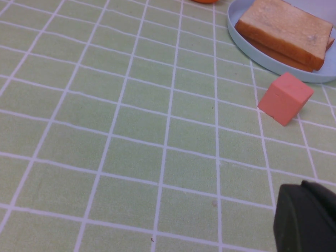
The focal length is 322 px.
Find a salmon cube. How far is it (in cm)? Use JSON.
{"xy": [284, 98], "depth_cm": 31.1}
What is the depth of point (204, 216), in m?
0.228
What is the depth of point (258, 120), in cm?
31.8
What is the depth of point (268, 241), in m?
0.228
